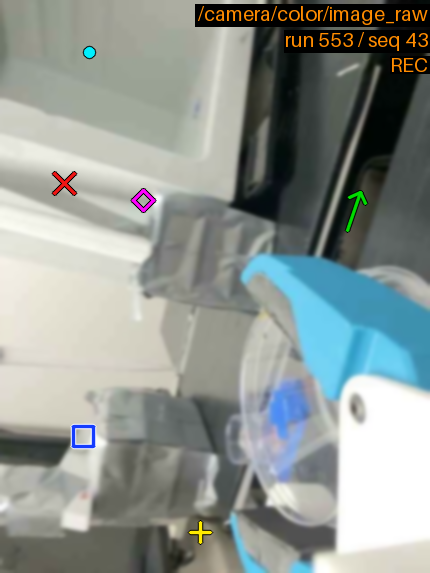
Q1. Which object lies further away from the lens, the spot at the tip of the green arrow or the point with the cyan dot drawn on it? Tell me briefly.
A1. The point with the cyan dot drawn on it is more distant.

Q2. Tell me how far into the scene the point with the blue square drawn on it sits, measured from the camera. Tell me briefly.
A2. 478 mm, roughly.

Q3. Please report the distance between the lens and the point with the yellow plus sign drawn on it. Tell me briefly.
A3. It's roughly 503 mm from the lens.

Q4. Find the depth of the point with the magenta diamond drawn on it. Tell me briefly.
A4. It's about 398 mm away.

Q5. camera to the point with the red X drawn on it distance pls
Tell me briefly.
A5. 384 mm or so.

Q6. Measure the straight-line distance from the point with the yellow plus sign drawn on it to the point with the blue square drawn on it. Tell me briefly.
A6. Around 194 mm.

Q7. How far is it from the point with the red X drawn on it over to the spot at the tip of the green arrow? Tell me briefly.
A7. It's about 273 mm.

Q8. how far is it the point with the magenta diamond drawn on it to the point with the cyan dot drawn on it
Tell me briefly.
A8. 361 mm

